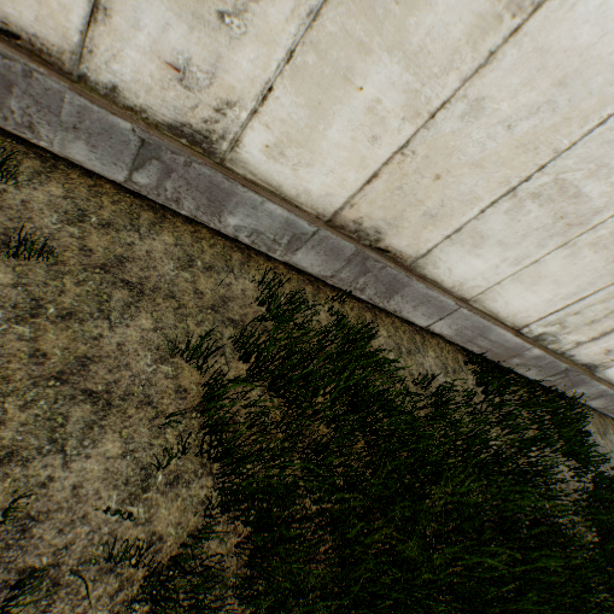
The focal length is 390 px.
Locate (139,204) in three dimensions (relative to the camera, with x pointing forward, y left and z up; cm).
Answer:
(373, 166, 102)

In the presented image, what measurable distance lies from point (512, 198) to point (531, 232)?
0.61 metres

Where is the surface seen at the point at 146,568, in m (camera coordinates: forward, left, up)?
(2.33, 0.97, -1.57)

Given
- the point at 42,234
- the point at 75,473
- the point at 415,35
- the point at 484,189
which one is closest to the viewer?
the point at 75,473

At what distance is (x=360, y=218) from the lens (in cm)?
401

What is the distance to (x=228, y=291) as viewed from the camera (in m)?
3.88

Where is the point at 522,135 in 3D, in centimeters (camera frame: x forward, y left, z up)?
(335, -186, 148)

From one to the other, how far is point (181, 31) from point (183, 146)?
34.2 inches

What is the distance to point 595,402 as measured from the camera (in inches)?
317

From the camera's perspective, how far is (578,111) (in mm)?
3206

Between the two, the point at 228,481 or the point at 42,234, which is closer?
the point at 228,481

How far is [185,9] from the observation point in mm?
2496

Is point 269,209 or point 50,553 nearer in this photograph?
point 50,553

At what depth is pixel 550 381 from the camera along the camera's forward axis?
7216mm

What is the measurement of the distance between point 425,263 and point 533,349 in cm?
297

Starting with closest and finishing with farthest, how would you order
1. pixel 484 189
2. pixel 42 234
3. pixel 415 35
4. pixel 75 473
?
pixel 75 473 < pixel 415 35 < pixel 42 234 < pixel 484 189

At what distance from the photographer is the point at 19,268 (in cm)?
273

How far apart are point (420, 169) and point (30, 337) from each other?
342 cm

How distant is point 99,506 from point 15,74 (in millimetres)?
3071

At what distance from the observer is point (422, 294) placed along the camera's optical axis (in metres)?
5.02

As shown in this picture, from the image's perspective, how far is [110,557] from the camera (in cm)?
220

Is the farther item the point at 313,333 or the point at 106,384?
the point at 313,333

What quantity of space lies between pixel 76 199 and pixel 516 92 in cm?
377
